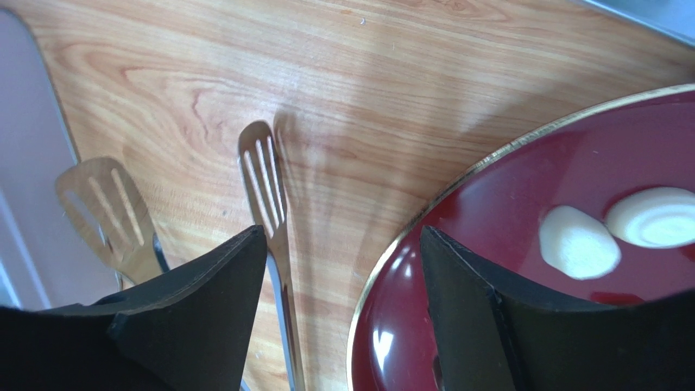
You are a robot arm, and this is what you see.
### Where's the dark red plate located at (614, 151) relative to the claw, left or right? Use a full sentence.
To line up with the dark red plate located at (614, 151), the gripper must shift right.

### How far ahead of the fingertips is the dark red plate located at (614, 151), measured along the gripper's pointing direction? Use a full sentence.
Counting only the direction the gripper points, the dark red plate located at (614, 151) is ahead of the jaw tips by 0.034 meters.

